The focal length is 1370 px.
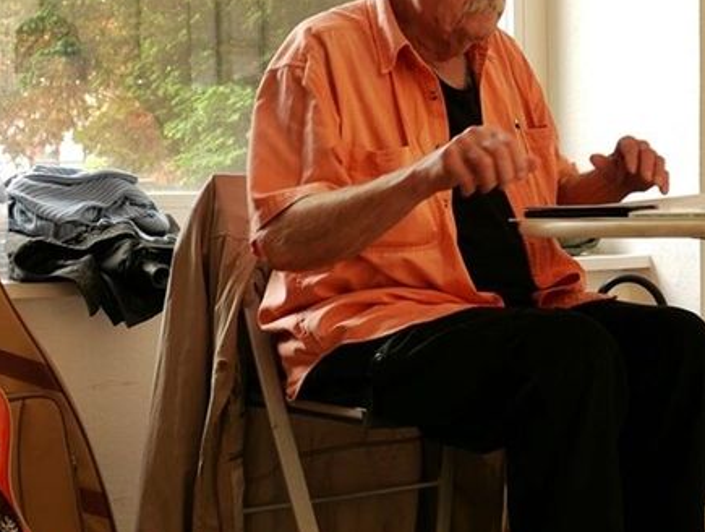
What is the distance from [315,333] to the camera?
1.85 metres

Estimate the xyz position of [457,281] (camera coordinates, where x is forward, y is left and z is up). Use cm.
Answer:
(192, -15, -2)

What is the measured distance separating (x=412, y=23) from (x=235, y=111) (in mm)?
829

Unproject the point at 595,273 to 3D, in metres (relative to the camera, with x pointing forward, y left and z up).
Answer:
(2.84, -0.51, -0.02)

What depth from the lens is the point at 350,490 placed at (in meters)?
2.38

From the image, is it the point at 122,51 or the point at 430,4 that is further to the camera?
the point at 122,51

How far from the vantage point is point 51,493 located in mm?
2073

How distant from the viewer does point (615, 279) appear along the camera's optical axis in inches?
104

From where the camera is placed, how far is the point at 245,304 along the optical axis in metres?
2.02

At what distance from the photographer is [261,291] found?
2074mm

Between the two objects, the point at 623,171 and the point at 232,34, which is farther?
the point at 232,34

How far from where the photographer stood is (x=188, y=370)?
207 centimetres

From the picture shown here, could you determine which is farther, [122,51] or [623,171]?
[122,51]

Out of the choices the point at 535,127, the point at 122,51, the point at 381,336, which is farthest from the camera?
the point at 122,51

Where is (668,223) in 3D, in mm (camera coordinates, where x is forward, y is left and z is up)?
(1460, -338, 46)

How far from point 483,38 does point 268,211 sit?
44cm

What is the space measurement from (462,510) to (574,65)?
1.16 metres

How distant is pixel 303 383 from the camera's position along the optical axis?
6.16 ft

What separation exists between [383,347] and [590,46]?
1496 mm

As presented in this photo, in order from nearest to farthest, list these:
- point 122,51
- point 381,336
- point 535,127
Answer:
point 381,336 < point 535,127 < point 122,51

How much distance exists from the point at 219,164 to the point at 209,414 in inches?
33.7

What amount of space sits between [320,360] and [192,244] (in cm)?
34

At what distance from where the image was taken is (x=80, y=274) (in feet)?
7.36
